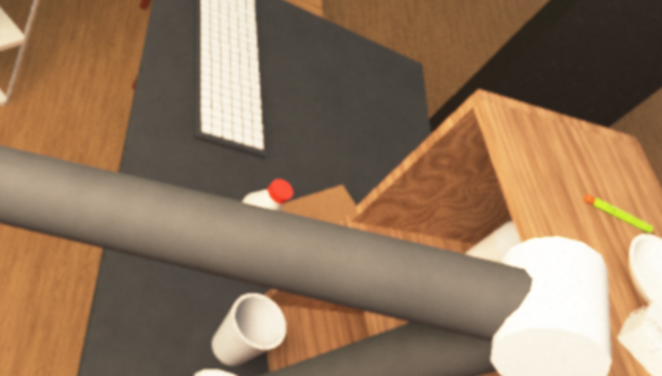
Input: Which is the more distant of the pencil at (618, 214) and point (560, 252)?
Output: pencil at (618, 214)
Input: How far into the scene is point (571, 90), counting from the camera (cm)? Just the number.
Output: 233.8
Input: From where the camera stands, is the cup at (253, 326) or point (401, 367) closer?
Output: point (401, 367)
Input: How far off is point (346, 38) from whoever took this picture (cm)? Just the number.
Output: 157.8
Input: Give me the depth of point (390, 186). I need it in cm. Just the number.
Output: 84.9
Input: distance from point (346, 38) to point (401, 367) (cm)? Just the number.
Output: 109.3
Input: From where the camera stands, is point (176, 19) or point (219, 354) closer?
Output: point (219, 354)
